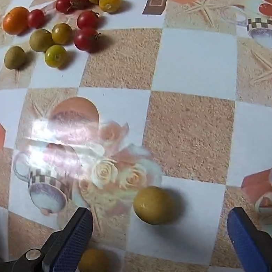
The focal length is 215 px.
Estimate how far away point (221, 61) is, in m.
0.158
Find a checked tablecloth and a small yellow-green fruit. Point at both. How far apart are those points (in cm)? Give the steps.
Checked tablecloth: at (193, 126), depth ≈ 15.7 cm
Small yellow-green fruit: at (154, 204), depth ≈ 13.7 cm
Offset in the image plane ≈ 6.0 cm
Depth offset = 15.7 − 13.7 = 2.0 cm
Straight-line distance = √(offset in the image plane² + depth offset²) = √(6.0² + 2.0²) = 6.3 cm
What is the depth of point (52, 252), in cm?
7.4
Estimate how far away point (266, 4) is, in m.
0.156
